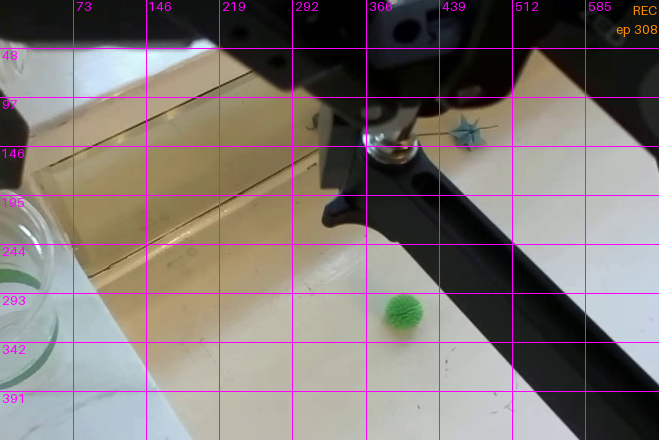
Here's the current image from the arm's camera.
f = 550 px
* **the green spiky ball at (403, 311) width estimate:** 4.3 centimetres.
